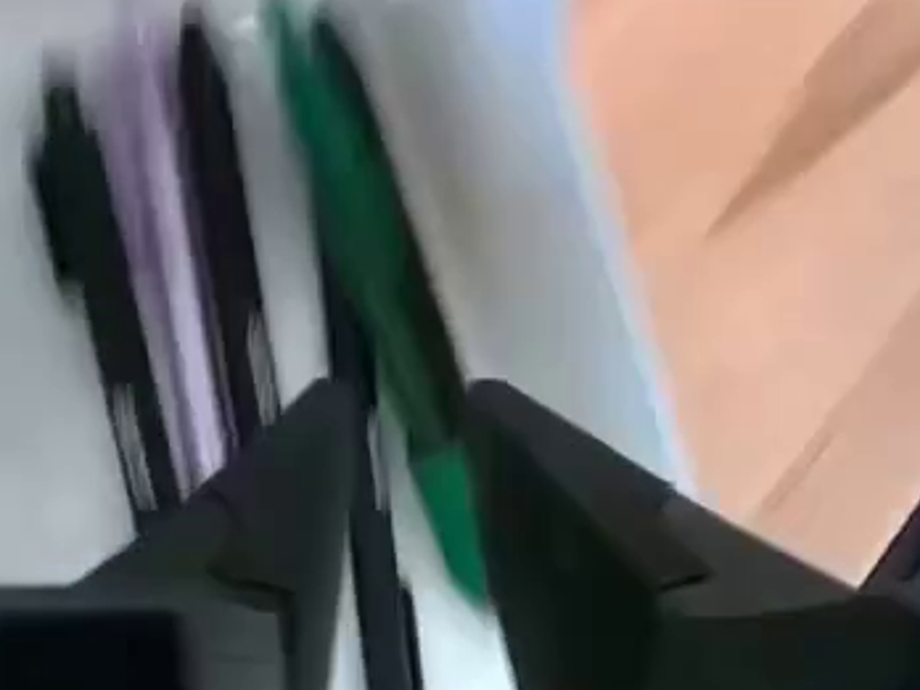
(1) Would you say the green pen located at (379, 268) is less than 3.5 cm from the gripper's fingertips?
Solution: No
